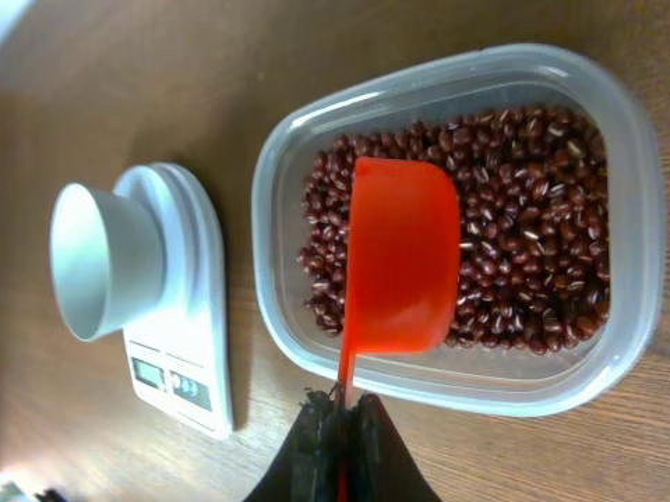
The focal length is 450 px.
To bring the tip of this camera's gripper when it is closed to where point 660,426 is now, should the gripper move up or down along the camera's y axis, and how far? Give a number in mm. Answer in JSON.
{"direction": "down", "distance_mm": 34}

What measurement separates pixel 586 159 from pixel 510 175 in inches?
1.06

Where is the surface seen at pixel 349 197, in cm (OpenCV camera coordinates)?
(0.7, -2.4, 20.7)

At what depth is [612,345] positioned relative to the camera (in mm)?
118

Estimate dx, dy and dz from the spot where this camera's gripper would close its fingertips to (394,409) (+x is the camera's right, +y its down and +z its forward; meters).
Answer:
(0.031, 0.057, 0.166)

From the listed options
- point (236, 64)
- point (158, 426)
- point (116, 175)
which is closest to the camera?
point (236, 64)

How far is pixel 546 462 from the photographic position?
8.00 inches

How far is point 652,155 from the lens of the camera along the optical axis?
11.3cm

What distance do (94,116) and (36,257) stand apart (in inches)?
11.97

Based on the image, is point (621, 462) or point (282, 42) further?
point (282, 42)

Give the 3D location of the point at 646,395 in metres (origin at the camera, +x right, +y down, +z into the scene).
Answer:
(0.125, 0.058, 0.175)

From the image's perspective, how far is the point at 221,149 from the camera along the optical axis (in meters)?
0.364

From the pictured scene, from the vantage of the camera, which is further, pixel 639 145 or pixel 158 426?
pixel 158 426

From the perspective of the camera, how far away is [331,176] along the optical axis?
21.2 cm

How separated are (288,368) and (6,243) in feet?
2.501

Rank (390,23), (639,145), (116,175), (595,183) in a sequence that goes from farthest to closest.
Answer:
(116,175) → (390,23) → (595,183) → (639,145)

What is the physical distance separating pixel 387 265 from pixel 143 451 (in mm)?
495

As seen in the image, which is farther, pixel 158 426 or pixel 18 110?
pixel 18 110

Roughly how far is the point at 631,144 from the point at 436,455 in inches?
7.52

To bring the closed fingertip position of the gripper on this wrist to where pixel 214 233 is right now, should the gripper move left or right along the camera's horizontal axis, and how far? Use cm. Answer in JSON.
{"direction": "left", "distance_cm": 9.6}

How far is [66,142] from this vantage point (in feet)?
1.971

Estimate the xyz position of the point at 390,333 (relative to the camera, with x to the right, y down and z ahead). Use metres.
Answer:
(0.013, 0.019, 0.103)

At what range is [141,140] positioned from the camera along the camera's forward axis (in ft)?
1.500

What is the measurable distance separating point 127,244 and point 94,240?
9.8cm

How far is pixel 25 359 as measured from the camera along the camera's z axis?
2.578 ft

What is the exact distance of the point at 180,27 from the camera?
0.398 m

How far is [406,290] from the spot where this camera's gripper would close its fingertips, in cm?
3.0
